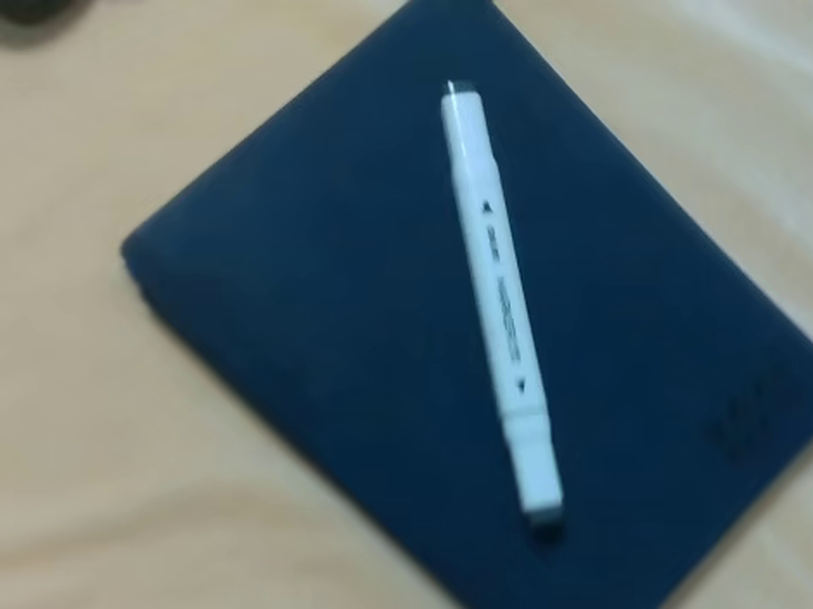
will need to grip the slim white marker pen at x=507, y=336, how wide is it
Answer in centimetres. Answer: around 1.5 centimetres
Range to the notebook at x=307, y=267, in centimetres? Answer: around 34.7 centimetres
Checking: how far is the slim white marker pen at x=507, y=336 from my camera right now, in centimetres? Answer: around 34.0 centimetres
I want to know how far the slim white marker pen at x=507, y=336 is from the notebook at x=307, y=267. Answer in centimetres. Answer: around 7.0 centimetres
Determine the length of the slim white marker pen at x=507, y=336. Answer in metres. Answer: around 0.154 metres
